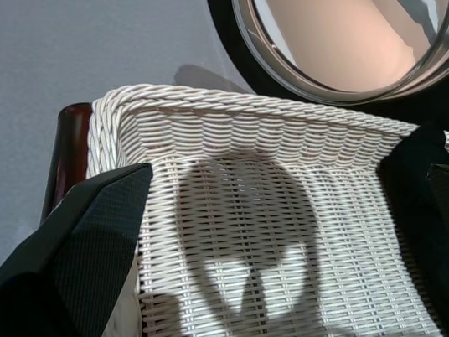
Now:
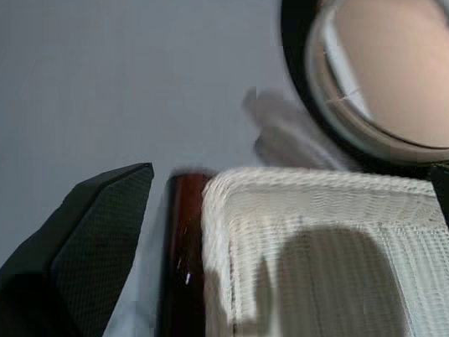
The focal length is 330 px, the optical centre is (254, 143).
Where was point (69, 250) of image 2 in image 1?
on the gripper
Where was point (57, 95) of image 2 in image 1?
out of view
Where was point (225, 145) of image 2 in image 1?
hidden
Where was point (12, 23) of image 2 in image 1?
out of view
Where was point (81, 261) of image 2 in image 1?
on the gripper
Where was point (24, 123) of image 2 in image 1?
out of view
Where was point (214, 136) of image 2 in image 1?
hidden
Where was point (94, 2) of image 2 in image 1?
out of view
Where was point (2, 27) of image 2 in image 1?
out of view
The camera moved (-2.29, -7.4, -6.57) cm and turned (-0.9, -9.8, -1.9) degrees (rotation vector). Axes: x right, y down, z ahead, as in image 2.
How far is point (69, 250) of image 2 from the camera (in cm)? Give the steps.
Same point in image 1: it moves with the camera, so can't triangulate
Depth by eye ≈ 7.0 cm
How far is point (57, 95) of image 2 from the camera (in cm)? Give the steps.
Same point in image 1: out of view, so can't triangulate
Depth by eye ≈ 74.5 cm
